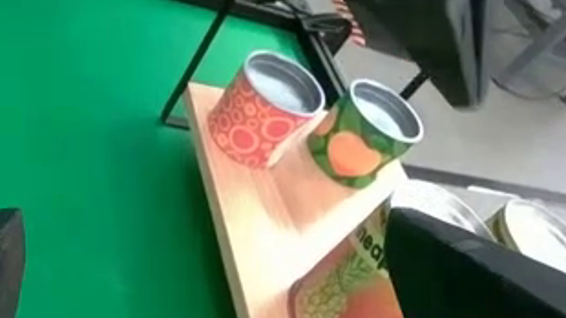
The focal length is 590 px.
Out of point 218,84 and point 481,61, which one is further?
point 218,84

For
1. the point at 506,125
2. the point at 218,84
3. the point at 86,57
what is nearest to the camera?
the point at 86,57

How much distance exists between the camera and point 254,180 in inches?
16.76

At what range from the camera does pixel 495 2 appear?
11.77 inches

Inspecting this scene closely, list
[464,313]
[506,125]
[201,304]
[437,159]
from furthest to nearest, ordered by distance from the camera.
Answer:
[506,125]
[437,159]
[201,304]
[464,313]

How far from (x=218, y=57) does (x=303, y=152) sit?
169mm

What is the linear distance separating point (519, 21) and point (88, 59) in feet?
11.66

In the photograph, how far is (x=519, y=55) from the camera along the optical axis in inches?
137.14

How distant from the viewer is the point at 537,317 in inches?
3.11

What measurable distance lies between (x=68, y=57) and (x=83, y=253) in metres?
0.19

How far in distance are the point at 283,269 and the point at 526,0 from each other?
12.240ft

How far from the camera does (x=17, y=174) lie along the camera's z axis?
37.2cm

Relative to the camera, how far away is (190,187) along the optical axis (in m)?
0.45

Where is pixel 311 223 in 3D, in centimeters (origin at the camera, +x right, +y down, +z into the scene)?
(1.7, 4.5, 42.7)

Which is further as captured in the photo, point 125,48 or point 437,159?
point 437,159

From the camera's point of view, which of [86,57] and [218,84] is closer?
[86,57]

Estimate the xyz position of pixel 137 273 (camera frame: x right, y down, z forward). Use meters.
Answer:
(-0.093, 0.073, 0.375)

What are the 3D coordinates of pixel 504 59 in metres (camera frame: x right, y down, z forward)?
(1.178, -0.546, 3.519)

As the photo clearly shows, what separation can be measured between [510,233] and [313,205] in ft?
0.43

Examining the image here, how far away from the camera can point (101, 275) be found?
359 mm

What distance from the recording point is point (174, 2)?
62.1 centimetres

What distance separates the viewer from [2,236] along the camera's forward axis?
0.283 ft

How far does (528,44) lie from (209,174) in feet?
11.23
